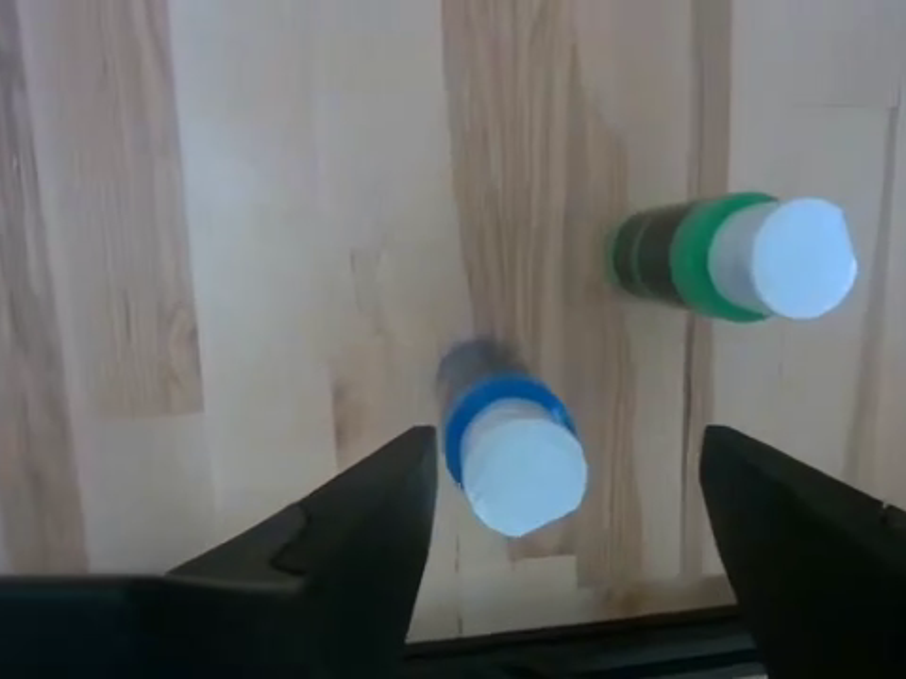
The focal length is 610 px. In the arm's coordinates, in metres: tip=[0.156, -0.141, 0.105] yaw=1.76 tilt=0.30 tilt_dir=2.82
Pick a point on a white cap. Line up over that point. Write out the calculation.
White cap: pixel (506, 438)
Going straight down, the gripper lands at: (556, 424)
Gap right in the image ≈ -0.011 m
Gap up in the image ≈ -0.004 m
Image right, in the arm's axes = (cos(yaw), sin(yaw)) = (cos(1.76), sin(1.76)) = (-0.188, 0.982)
Image up, in the arm's axes = (-sin(yaw), cos(yaw)) = (-0.982, -0.188)
Move = gap right × image right + gap up × image up = -0.011 × (-0.188, 0.982) + (-0.004) × (-0.982, -0.188) = (0.006, -0.010) m
Target = tip + move = (0.156, -0.141) + (0.006, -0.010) = (0.162, -0.151) m
Distance to move = √(0.006² + (-0.010)²) = 0.012 m
Lined up already (within 0.02 m)? 0.012 < 0.02, so yes
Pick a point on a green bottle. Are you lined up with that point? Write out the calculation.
Green bottle: pixel (731, 259)
Going straight down, the gripper lands at: (556, 424)
Gap right in the image ≈ 0.043 m
Gap up in the image ≈ 0.035 m
Image right, in the arm's axes = (cos(yaw), sin(yaw)) = (cos(1.76), sin(1.76)) = (-0.188, 0.982)
Image up, in the arm's axes = (-sin(yaw), cos(yaw)) = (-0.982, -0.188)
Move = gap right × image right + gap up × image up = 0.043 × (-0.188, 0.982) + 0.035 × (-0.982, -0.188) = (-0.042, 0.036) m
Target = tip + move = (0.156, -0.141) + (-0.042, 0.036) = (0.114, -0.105) m
Distance to move = √((-0.042)² + 0.036²) = 0.055 m
Lined up (within 0.02 m)? 0.055 ≥ 0.02, so no
